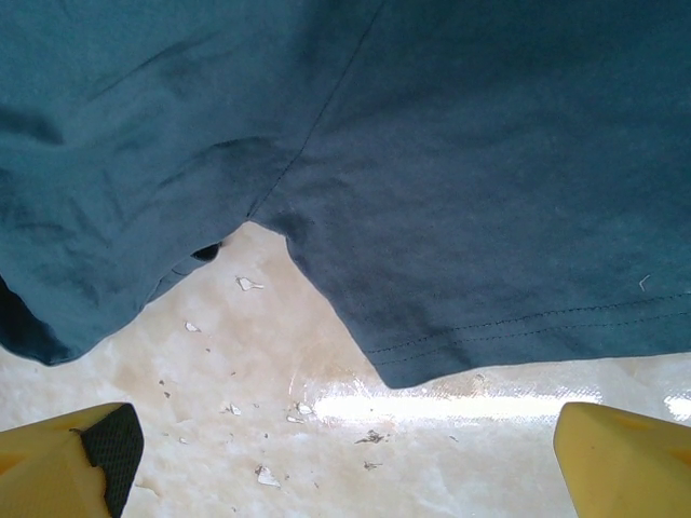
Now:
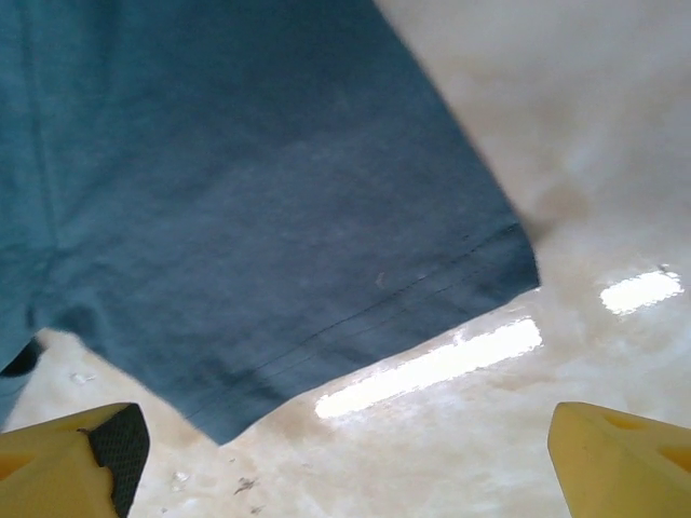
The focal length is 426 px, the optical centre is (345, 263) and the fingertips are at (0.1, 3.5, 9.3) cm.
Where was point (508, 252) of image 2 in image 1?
out of view
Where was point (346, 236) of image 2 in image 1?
[624, 230]
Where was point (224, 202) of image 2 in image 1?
[507, 161]
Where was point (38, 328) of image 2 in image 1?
[254, 221]
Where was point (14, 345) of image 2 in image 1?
[228, 230]
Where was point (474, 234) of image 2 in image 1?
out of view
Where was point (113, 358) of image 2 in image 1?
[314, 273]
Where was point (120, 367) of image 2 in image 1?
[318, 283]
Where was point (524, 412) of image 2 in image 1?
out of view
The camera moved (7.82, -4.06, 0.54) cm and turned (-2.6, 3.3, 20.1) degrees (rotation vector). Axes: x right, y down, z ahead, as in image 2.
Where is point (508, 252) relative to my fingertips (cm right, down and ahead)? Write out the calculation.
In image 1: out of view, so can't triangulate
Depth by eye: about 13.1 cm
Right of the camera = (x - centre x) * depth / focal length = (508 - 345) * 13.1 / 426 = 5.0 cm
Down from the camera = (y - centre y) * depth / focal length = (252 - 263) * 13.1 / 426 = -0.3 cm
From the fingertips = (right, down, depth) - fingertips = (5.0, -0.3, 13.1) - (0.1, 3.5, 9.3) = (4.9, -3.8, 3.8) cm
Would the fingertips close on that exact spot? no
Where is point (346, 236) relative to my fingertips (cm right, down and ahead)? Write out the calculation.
In image 1: (624, 230)
Lens distortion: small
Without the rotation = (624, 230) rotated by (2.6, -3.3, -20.1) degrees = (562, 125)
Shift in x = 562 - 346 = 216 px
Pixels from centre = 562 - 345 = 217 px
Depth = (focal length * move right - pixels from centre * move ahead) / shift = (426 * 7.82 - 217 * 0.54) / 216 = (3331.32 - 117.18) / 216 = 3214.14 / 216 = 14.9 cm
Right of the camera = (x - centre x) * depth / focal length = (346 - 345) * 14.9 / 426 = 0.0 cm
Down from the camera = (y - centre y) * depth / focal length = (236 - 263) * 14.9 / 426 = -0.9 cm
From the fingertips = (right, down, depth) - fingertips = (0.0, -0.9, 14.9) - (0.1, 3.5, 9.3) = (-0.1, -4.4, 5.6) cm
Would the fingertips close on that exact spot? no
